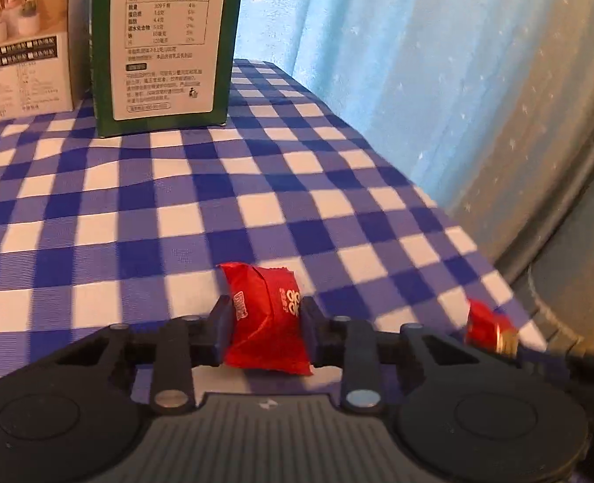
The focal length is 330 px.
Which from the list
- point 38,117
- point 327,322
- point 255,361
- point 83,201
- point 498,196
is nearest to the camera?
point 327,322

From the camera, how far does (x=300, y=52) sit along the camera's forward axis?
0.57 m

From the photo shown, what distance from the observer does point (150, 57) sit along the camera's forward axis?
0.23 m

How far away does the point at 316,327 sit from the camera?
0.11 metres

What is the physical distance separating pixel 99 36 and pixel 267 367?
26.9 centimetres

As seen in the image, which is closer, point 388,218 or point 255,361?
point 255,361

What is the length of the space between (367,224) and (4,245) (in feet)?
0.87

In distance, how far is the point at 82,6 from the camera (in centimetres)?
23.3

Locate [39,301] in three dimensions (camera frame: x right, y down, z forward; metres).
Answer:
(-0.143, 0.036, 0.140)

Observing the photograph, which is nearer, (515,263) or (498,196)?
(498,196)

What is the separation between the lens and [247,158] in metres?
0.27

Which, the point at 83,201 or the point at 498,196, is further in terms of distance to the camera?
the point at 498,196

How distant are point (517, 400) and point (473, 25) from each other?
2.421 feet

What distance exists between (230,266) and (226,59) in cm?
20.6

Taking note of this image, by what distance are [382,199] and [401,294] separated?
0.315 ft

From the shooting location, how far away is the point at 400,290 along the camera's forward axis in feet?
0.70

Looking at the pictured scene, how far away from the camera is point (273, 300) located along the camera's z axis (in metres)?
0.15

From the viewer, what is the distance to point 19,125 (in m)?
0.24

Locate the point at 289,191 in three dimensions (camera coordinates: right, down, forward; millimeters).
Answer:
(-6, -39, 254)

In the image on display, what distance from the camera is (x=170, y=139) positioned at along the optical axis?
27.0 cm

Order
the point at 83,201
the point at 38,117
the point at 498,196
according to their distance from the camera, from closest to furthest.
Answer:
the point at 83,201
the point at 38,117
the point at 498,196

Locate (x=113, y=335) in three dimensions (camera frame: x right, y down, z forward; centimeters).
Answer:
(-5.3, 2.8, 8.2)

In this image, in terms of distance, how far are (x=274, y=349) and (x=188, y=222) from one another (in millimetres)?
111
